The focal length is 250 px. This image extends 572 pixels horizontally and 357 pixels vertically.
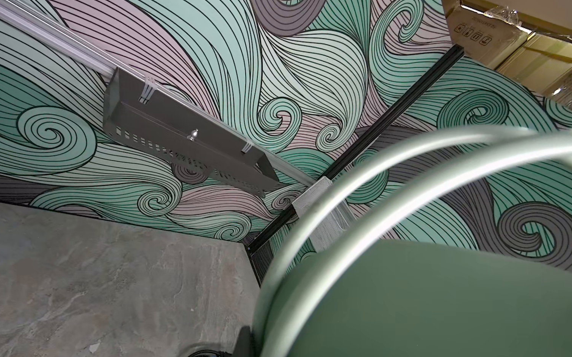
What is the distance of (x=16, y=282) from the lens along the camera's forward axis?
1.381ft

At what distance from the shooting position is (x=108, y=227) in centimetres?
64.1

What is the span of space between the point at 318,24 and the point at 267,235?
2.413 feet

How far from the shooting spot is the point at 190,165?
491 mm

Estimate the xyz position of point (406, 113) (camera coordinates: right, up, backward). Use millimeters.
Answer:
(383, 192, -889)

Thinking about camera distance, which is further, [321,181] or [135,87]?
[321,181]

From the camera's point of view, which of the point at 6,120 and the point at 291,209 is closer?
the point at 6,120

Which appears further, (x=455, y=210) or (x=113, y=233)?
(x=455, y=210)

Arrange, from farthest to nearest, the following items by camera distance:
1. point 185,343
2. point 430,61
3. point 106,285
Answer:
point 430,61 > point 185,343 > point 106,285

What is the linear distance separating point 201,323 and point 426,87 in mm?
940

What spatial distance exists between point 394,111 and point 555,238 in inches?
19.02

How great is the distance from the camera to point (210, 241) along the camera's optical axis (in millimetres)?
908

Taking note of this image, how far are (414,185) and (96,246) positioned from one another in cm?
74.2

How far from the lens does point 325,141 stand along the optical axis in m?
0.877

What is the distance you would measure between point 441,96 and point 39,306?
3.671ft

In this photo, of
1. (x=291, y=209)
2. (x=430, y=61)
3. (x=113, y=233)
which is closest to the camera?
(x=113, y=233)

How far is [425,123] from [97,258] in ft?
3.223

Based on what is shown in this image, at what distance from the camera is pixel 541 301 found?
0.224ft

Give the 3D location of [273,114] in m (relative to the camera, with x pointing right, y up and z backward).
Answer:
(-0.040, 0.162, -0.713)

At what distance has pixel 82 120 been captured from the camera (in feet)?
1.641

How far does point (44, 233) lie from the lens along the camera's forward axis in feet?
1.678

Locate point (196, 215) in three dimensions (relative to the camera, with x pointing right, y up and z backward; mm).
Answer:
(-309, -120, -839)

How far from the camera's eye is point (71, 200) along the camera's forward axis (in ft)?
1.936
